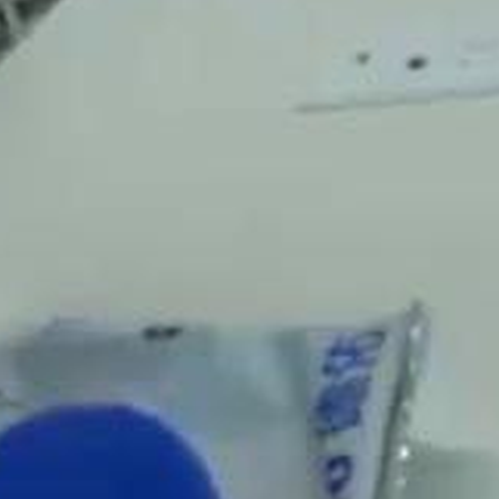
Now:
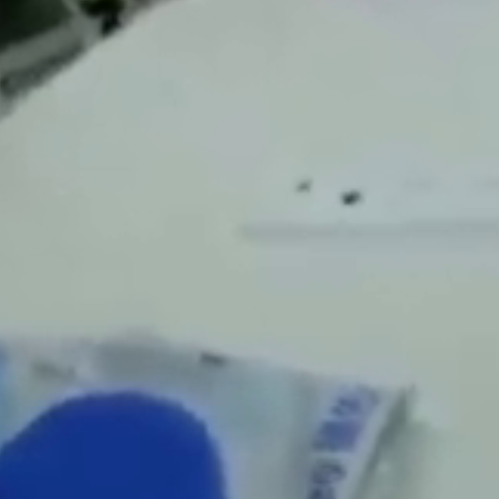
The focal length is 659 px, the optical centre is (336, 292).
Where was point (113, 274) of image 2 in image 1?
[165, 170]
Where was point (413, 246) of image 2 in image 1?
[489, 108]
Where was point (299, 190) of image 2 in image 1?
[354, 62]
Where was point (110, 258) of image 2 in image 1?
[160, 154]
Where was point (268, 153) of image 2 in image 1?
[315, 28]
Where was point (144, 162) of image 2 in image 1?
[182, 54]
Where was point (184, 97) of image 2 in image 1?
out of view
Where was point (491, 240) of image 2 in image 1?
out of view
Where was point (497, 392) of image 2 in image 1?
out of view
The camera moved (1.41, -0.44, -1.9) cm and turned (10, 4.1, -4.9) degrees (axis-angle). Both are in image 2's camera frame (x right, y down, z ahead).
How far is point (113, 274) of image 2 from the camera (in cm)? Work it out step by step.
Match in image 1: (165, 170)
Lens distortion: too large to triangulate
Depth by eye ≈ 34.6 cm
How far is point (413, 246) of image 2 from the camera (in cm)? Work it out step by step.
Match in image 1: (489, 108)
Lens distortion: too large to triangulate
Depth by eye ≈ 29.6 cm
